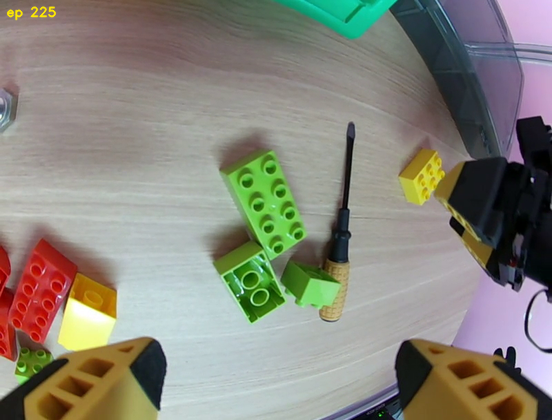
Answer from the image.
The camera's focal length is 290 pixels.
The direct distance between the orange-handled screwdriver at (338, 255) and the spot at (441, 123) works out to 7.6 in.
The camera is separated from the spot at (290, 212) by 7.3 in.
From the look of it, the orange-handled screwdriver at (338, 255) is 8.8 in from the camera.
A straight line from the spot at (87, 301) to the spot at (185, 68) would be 5.7 in long.
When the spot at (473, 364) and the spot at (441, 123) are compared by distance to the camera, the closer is the spot at (473, 364).
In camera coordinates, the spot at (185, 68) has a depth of 5.8 in.
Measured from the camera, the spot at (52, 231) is 5.2 in away.
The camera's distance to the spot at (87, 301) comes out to 5.1 in.
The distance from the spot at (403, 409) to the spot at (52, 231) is 7.9 in.
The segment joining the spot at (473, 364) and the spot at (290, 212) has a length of 5.5 in.
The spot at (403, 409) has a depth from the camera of 3.0 in.
